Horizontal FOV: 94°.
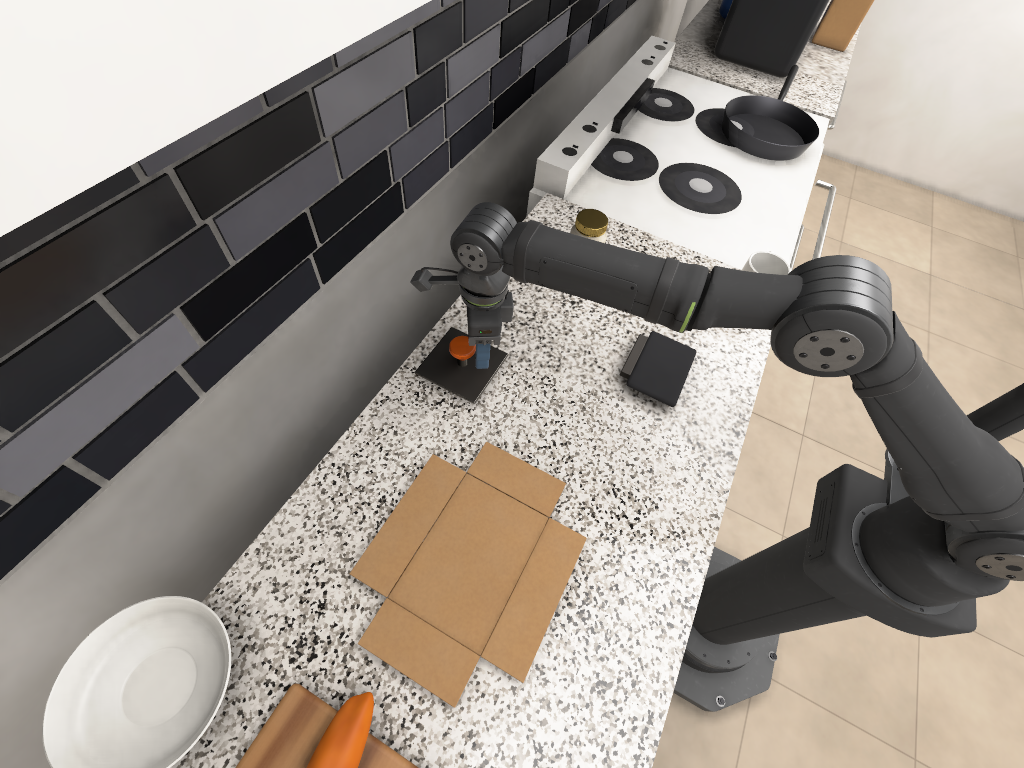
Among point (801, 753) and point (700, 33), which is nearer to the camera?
point (801, 753)

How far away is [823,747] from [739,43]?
6.932 ft

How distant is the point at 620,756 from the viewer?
557mm

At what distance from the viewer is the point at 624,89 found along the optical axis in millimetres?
1306

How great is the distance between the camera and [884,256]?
2548 mm

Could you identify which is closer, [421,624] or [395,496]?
[421,624]

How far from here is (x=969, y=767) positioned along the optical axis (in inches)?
52.59

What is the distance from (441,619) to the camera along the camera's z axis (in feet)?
2.017

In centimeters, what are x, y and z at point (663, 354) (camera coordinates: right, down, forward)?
(27.2, -5.3, 86.2)

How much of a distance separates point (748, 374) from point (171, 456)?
3.390 feet

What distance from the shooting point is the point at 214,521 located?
1013 mm

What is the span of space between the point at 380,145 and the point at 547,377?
515mm

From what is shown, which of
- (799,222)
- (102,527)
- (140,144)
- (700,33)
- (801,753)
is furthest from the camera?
(700,33)

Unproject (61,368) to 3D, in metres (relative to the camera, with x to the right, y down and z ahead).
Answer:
(-0.512, -0.018, 0.546)

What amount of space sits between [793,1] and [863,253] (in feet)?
5.251

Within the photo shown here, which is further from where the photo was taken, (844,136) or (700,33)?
(844,136)

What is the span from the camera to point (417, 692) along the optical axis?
22.64 inches

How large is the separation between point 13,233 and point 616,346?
0.801 m

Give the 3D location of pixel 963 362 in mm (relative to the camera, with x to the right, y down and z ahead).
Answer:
(2044, -97, 2176)

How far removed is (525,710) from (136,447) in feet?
2.087

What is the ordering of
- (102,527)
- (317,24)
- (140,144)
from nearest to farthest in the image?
(140,144) < (317,24) < (102,527)

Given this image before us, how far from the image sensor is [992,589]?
2.150 feet

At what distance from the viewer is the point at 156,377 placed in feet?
2.173
